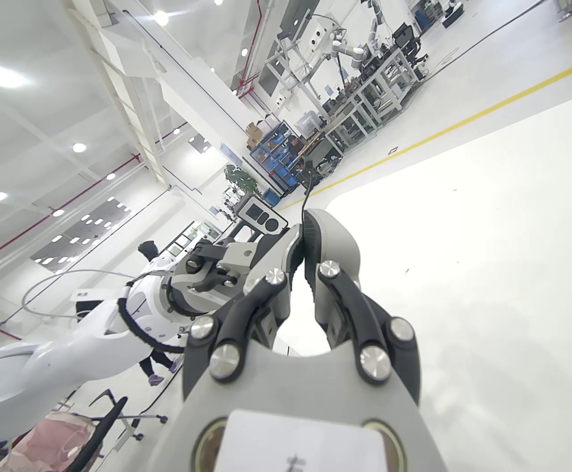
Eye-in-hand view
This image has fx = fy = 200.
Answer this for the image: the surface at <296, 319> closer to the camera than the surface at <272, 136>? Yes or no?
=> yes
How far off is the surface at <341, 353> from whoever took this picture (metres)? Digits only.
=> 0.06
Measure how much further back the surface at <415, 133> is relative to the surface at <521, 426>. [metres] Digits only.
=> 2.32
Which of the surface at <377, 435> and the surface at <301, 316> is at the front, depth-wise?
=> surface at <377, 435>
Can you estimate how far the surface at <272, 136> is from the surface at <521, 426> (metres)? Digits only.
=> 5.18
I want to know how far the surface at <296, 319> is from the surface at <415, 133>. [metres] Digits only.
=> 2.80
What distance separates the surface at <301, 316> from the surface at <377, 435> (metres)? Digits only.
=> 0.46
